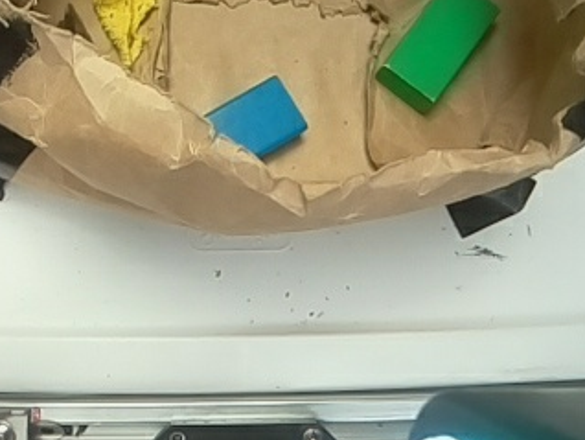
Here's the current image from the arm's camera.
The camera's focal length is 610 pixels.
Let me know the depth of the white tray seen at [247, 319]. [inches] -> Somewhere near 11.3 in.
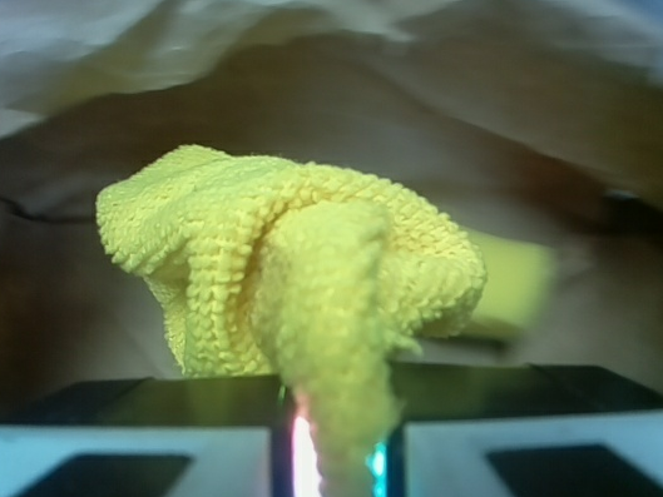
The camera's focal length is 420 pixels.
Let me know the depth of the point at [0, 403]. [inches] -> Somewhere near 5.6 in.
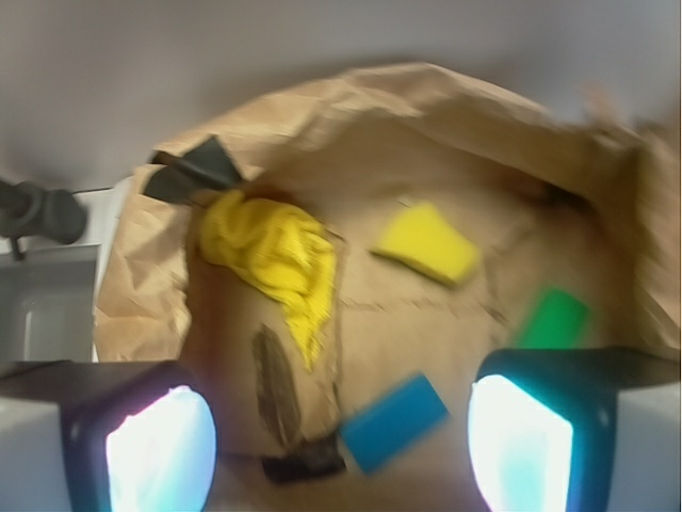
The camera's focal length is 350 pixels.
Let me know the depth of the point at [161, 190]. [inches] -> Somewhere near 5.3 in.
